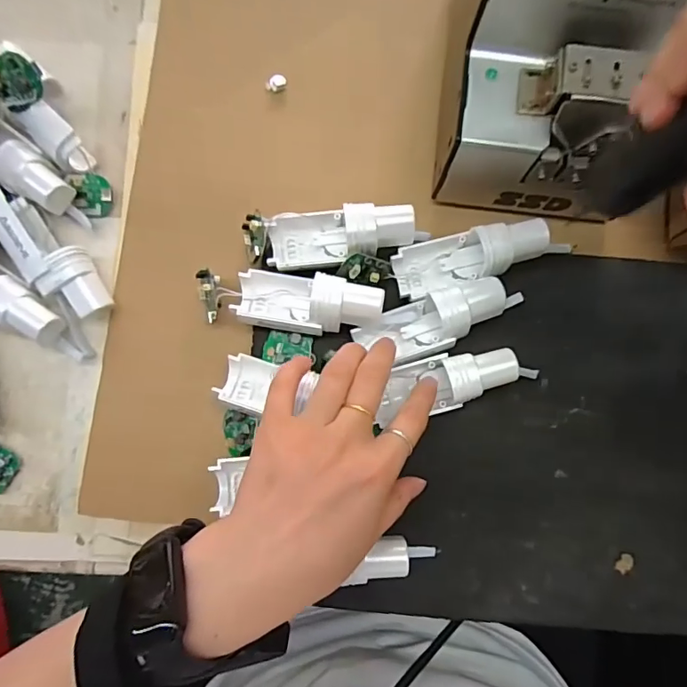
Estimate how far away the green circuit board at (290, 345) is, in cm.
32.6
